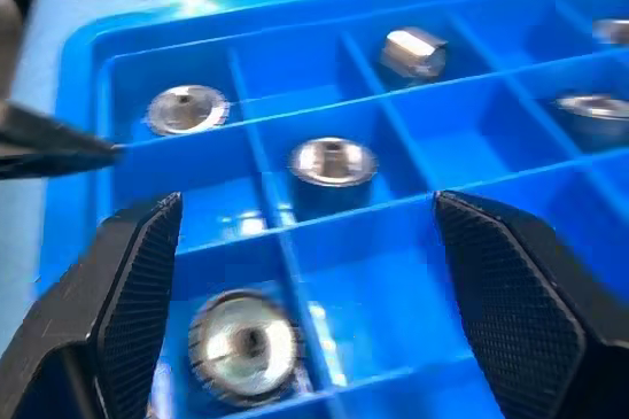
1. What's the grasp width for the metal roller at (x=243, y=348) (m)? No need to be exact.
0.03 metres
2. Camera distance of the metal roller at (x=243, y=348) (m)? No need to be exact.
0.14 metres
